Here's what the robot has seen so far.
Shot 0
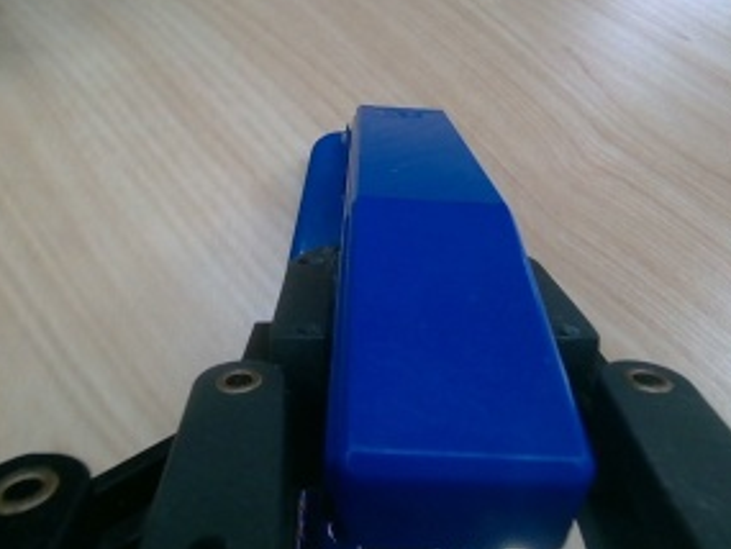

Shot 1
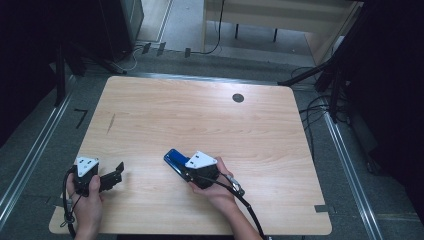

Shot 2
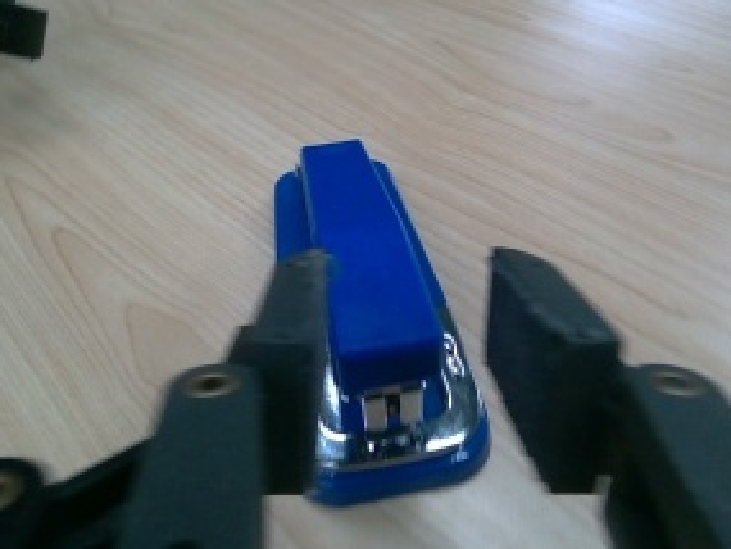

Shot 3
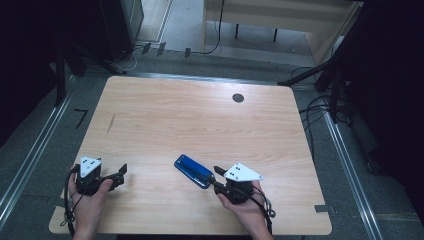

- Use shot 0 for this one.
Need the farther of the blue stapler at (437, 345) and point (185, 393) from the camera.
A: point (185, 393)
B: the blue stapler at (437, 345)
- A
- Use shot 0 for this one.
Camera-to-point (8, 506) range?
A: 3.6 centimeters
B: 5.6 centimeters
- B
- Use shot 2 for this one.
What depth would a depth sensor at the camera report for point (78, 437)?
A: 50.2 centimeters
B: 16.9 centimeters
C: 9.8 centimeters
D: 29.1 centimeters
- B
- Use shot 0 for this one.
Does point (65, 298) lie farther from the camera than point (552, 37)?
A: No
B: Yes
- A
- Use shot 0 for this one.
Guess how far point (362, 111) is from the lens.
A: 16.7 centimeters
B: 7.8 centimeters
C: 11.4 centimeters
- A
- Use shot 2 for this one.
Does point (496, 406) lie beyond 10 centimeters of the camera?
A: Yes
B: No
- A
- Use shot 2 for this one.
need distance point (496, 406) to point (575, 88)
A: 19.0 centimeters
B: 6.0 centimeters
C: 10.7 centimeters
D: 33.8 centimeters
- A
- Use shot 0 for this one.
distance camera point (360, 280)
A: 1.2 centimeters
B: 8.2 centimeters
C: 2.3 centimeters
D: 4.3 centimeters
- B
